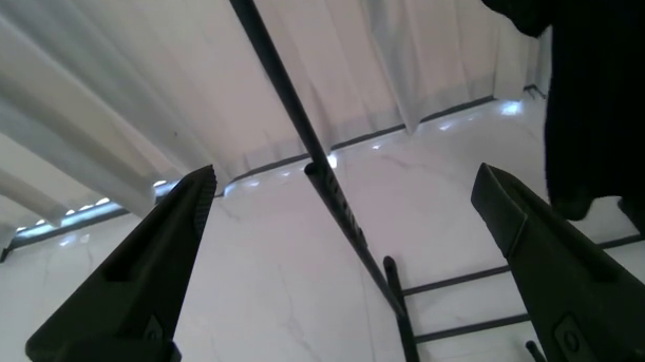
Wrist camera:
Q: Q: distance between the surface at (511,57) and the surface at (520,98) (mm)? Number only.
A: 179
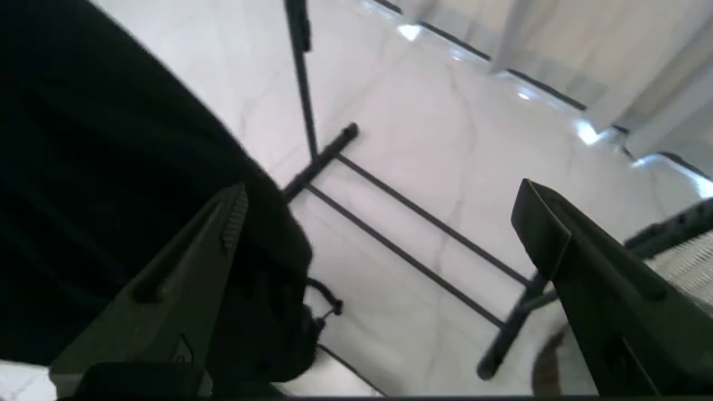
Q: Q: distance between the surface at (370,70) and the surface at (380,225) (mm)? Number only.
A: 638
